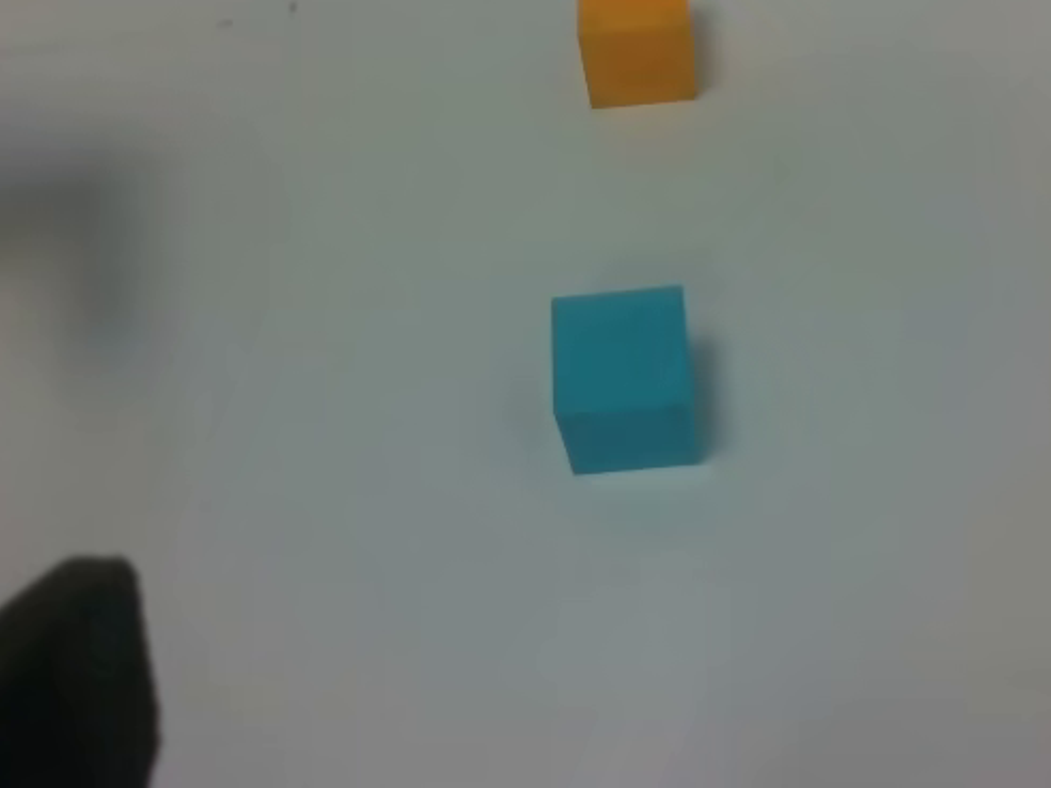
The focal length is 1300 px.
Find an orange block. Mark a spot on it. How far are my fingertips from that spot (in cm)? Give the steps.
Where the fingertips would meet: at (588, 601), depth ~ 12.0 cm
Orange block: at (635, 35), depth ~ 46.1 cm
Forward = object depth - fingertip depth = 46.1 - 12.0 = 34.1 cm
Right of the fingertips ~ 2.3 cm
Down from the fingertips ~ -11.6 cm
Total distance = sqrt(forward**2 + right**2 + down**2) = sqrt(34.1**2 + 2.3**2 + (-11.6)**2) = 36.1 cm
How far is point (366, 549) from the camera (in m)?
0.394
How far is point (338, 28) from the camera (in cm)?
54.6
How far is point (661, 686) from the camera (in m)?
0.355
